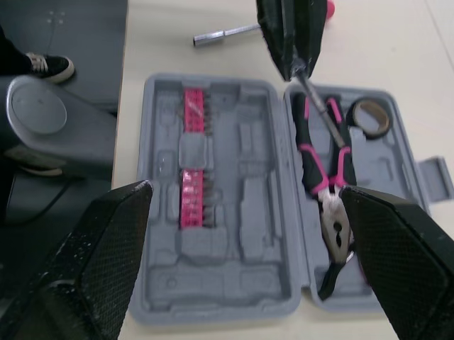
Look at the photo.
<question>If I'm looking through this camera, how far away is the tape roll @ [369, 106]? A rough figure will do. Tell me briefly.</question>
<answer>From where the picture was taken, the tape roll @ [369, 106] is about 28 centimetres away.</answer>
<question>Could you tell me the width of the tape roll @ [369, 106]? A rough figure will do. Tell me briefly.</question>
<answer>A gripper closing on the tape roll @ [369, 106] needs an opening of about 4 centimetres.</answer>
